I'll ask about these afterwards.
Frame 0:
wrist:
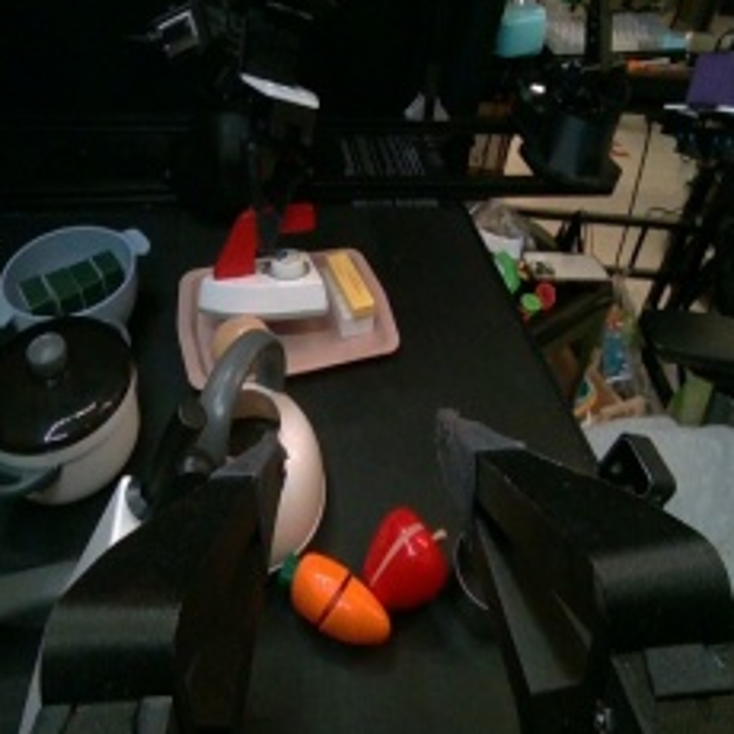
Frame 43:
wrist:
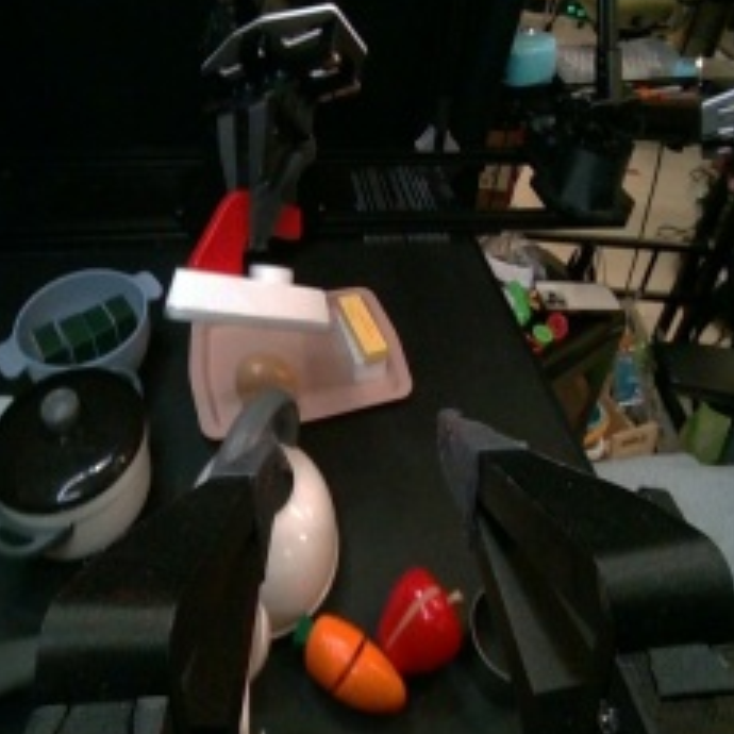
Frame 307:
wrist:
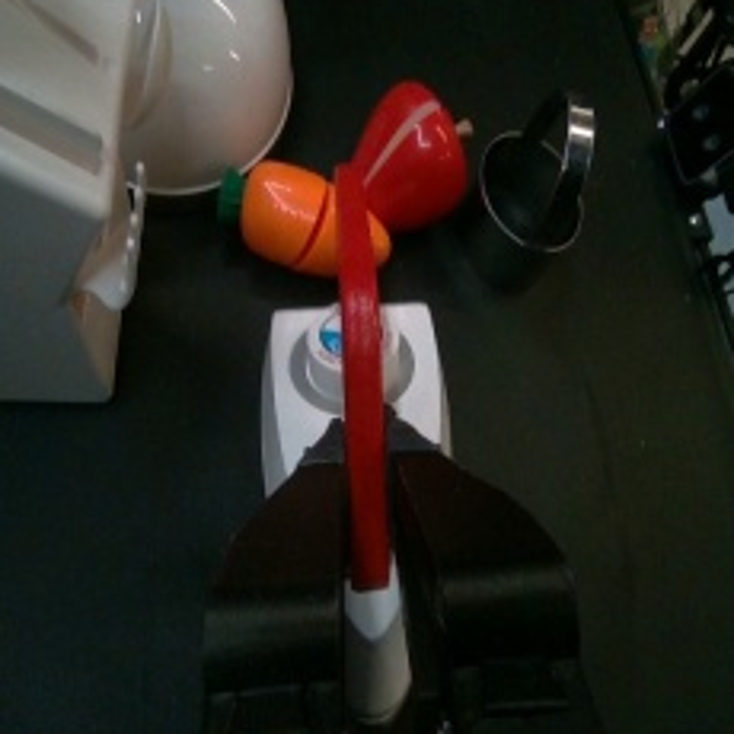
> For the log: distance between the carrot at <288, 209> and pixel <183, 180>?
52 mm
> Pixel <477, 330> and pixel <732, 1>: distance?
It comes to 626 mm.
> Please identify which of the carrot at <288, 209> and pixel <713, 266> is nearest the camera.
The nearer one is the carrot at <288, 209>.
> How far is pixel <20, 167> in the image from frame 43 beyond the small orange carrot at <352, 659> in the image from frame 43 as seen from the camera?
Looks like 393 mm.
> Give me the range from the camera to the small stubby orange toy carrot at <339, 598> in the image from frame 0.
Estimated at 340 mm.
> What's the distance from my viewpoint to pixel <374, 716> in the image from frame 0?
About 330 mm.
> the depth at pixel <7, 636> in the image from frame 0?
Roughly 329 mm.
